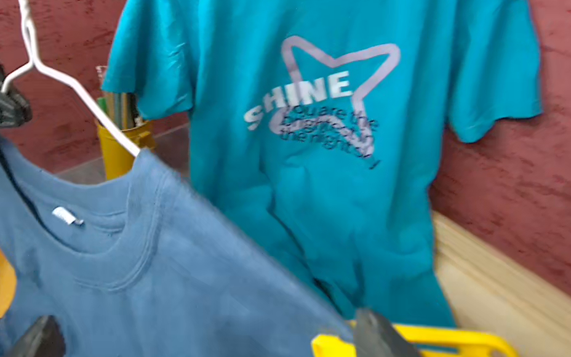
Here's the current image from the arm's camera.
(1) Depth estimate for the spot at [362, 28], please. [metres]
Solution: Around 0.474 metres.
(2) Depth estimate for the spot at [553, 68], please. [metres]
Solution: Around 0.511 metres.
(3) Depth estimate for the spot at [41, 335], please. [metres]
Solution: Around 0.083 metres.
